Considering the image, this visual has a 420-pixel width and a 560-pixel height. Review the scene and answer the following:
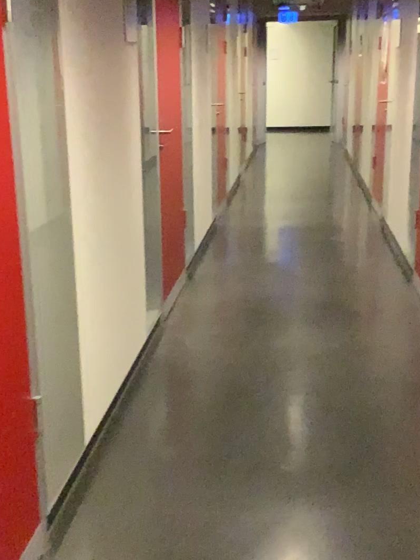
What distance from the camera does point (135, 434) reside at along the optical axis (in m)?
3.32

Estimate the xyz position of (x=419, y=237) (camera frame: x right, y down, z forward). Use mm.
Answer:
(1199, -243, 4846)

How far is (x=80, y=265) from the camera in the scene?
2.94 metres

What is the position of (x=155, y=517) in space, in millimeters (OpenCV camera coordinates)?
(-177, 764, 2687)

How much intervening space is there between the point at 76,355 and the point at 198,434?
686mm

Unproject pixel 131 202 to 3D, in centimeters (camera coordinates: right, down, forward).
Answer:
(-38, -38, 409)

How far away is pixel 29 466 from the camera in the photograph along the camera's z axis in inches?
93.8

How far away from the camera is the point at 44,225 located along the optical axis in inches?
97.7

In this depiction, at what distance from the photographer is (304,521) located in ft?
8.69

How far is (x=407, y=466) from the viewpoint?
300 cm

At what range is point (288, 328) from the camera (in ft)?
14.8

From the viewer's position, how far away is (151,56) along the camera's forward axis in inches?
174

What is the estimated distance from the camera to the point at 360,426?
10.9 feet
